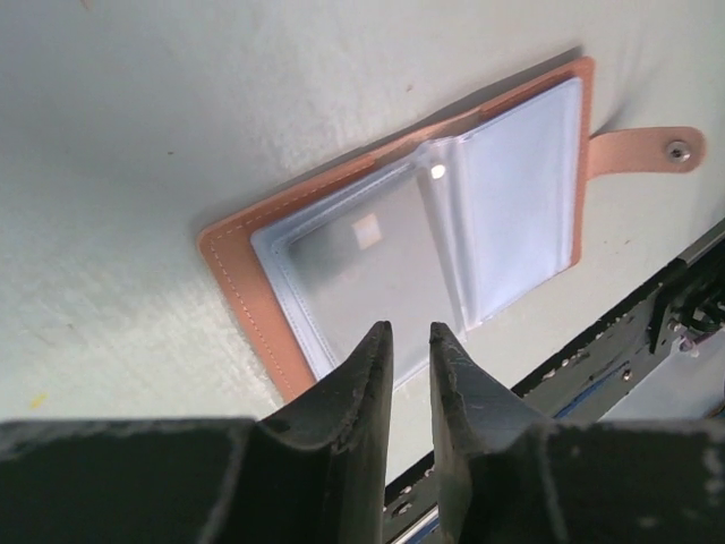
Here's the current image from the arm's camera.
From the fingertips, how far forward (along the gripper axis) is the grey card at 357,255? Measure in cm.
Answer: Close to 3.2 centimeters.
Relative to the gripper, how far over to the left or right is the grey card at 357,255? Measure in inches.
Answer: Just about 0.7 inches left.
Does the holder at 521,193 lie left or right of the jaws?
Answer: Looks like right.
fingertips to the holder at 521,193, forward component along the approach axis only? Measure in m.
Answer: 0.070 meters from the fingertips.
